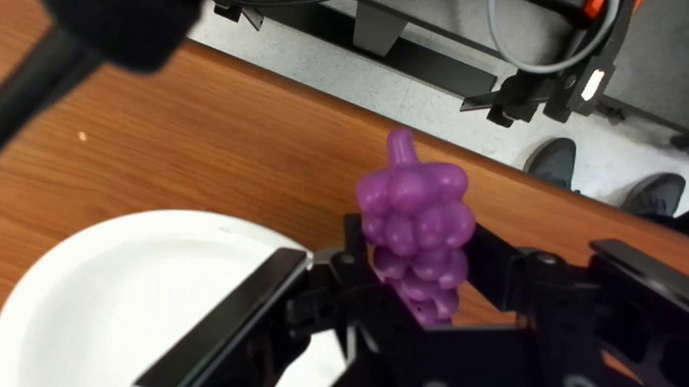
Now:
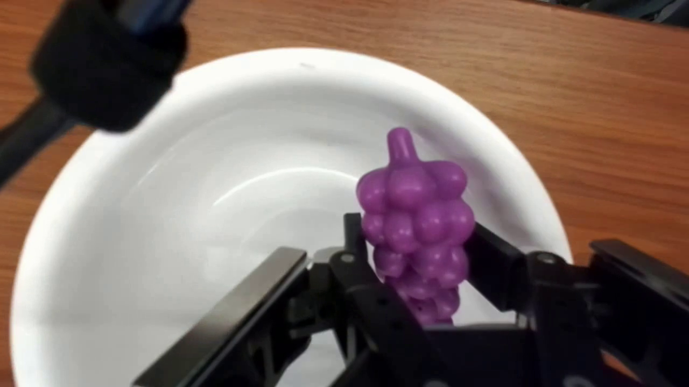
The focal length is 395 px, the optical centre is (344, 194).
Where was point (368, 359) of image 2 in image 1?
on the gripper
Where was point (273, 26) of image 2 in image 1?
[237, 129]
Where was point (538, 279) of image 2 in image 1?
on the gripper
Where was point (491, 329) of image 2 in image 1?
on the gripper
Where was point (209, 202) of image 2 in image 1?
[154, 268]
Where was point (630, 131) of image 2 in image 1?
hidden
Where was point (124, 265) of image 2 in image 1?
[75, 313]
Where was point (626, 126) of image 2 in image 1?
hidden
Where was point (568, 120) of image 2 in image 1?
hidden
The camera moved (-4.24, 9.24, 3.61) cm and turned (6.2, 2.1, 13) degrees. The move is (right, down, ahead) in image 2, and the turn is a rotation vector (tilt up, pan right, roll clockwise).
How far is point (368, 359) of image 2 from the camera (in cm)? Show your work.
Same point in image 1: it moves with the camera, so can't triangulate
Estimated depth ≈ 8.7 cm
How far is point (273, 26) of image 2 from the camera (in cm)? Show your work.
Same point in image 1: (237, 129)
Lens distortion: small
With the camera's turn undone = (237, 129) rotated by (-6.2, -2.1, -13) degrees = (215, 199)
Shift in y = 199 − 26 = 173 px
Pixels from centre = 199 − 194 = 5 px
Depth = (focal length × move down − pixels from centre × move ahead) / shift = (395 × 9.24 − 5 × 3.61) / 173 = (3649.8 − 18.05) / 173 = 3631.75 / 173 = 21.0 cm
